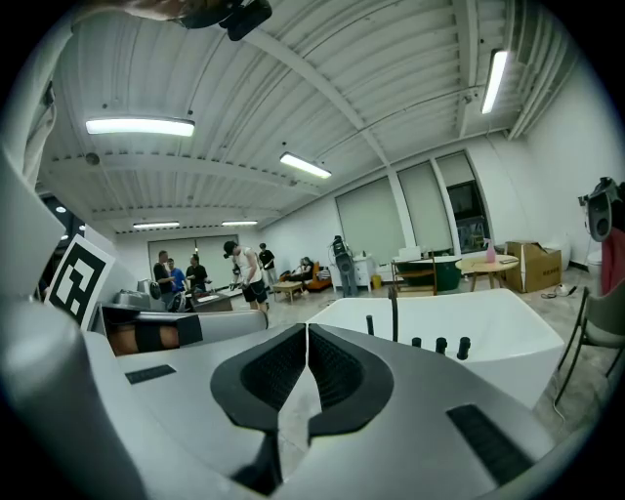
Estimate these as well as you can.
Estimate depth: the point at 405,136. Measure in metres.
2.04
How far does the point at 271,135 lie from the point of view of this shot in metres?
1.77
quick check: the point at 238,207 or the point at 226,311 closer to cam?
point at 226,311
I'm trying to tell which is farther from the camera, the point at 233,236 or the point at 351,115.
point at 233,236
Depth estimate for the point at 281,290, please. Measure in metres.
3.48
Say how far the point at 271,135 is from the point at 351,115. Measure in metres.
1.12
distance from the point at 405,136 to the point at 226,311 in metres?
4.09
